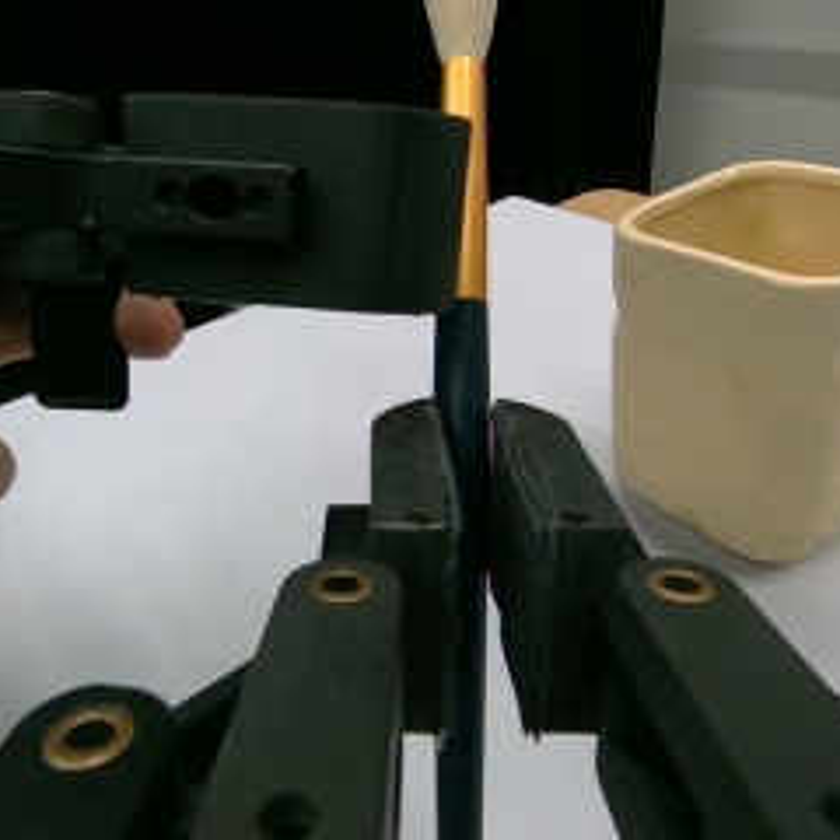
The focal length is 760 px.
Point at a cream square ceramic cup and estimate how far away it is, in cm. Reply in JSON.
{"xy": [761, 344], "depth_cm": 20.9}
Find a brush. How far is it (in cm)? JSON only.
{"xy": [456, 341], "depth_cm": 9.0}
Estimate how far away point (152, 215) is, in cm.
9.0
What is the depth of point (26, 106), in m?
0.090
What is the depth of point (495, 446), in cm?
8.9
